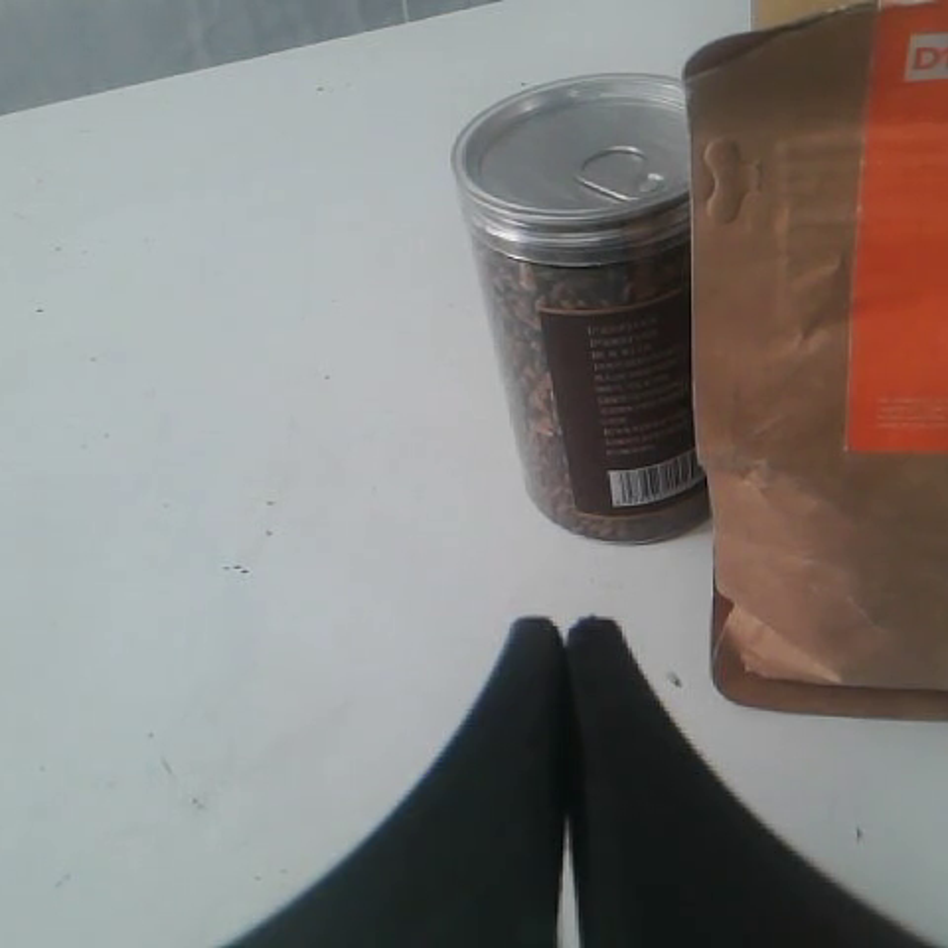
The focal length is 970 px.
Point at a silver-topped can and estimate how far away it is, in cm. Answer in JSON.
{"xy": [583, 297], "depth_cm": 23.8}
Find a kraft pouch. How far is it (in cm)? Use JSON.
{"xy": [929, 395], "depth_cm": 19.4}
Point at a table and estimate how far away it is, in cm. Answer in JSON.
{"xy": [218, 492], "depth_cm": 35.4}
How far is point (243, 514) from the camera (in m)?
0.344
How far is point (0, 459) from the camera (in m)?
0.384
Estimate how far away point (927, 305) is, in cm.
18.3
